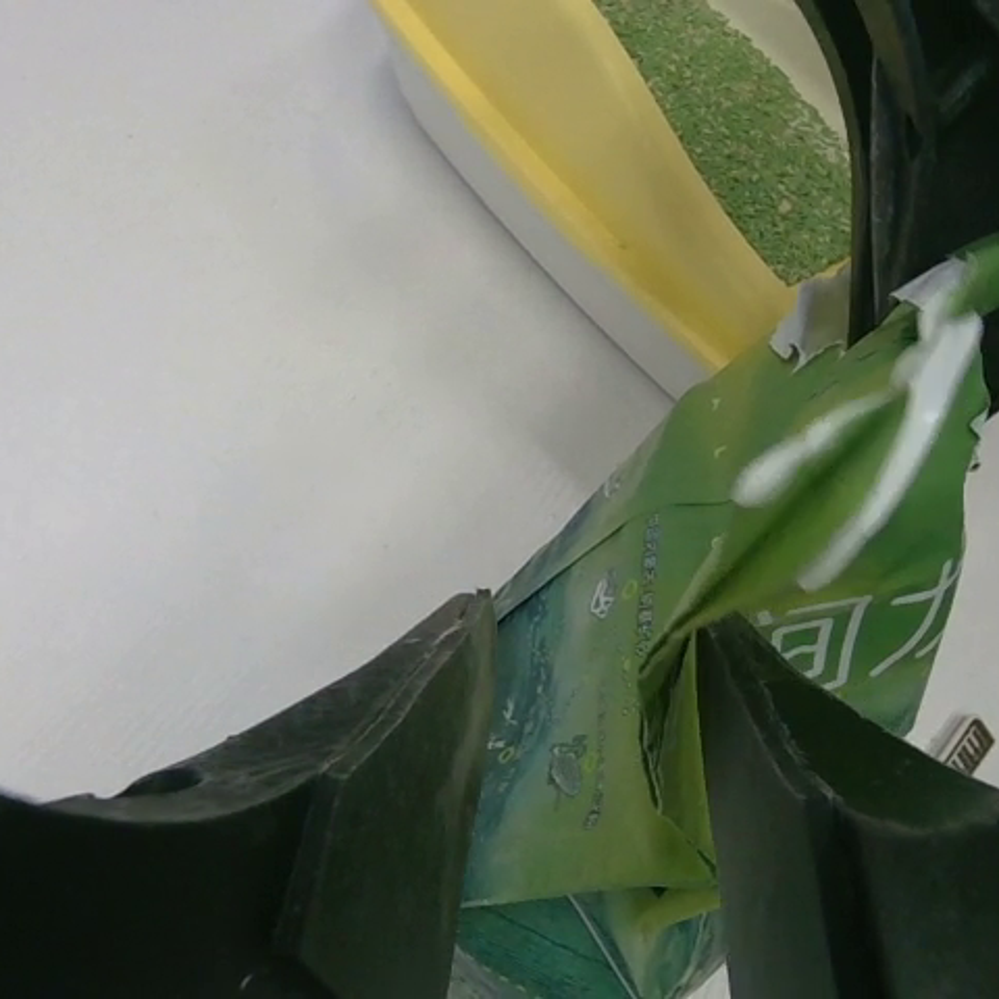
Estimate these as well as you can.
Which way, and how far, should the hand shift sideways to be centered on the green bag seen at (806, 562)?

My estimate is 3 centimeters right.

